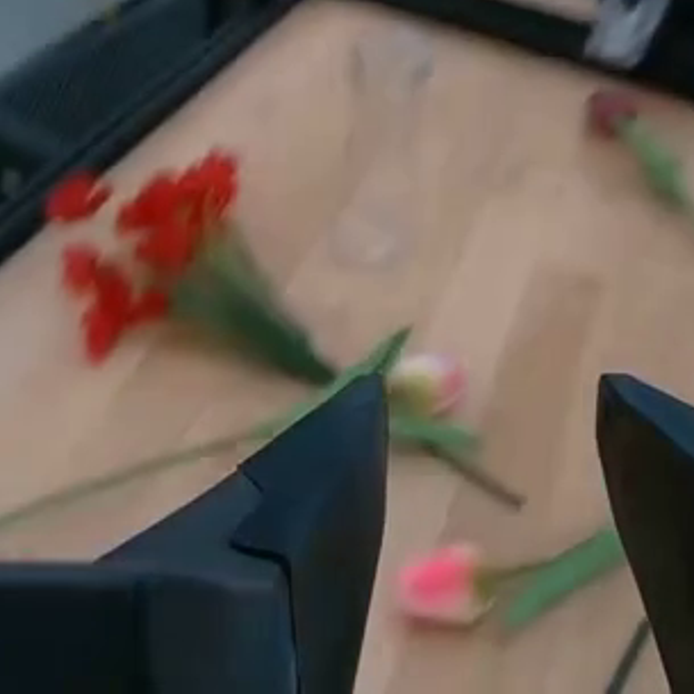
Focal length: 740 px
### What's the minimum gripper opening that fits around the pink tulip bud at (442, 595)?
The pink tulip bud at (442, 595) measures 3.5 cm across.

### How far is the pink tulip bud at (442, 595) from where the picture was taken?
The camera is separated from the pink tulip bud at (442, 595) by 32.0 cm.

